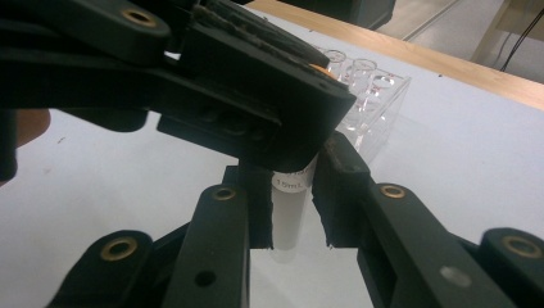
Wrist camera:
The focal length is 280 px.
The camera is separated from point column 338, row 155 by 4 in.
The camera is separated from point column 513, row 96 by 14 in.
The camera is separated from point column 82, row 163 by 10 in.
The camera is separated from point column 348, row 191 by 3 in.
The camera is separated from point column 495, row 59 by 61 in.
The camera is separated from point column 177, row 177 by 10 in.
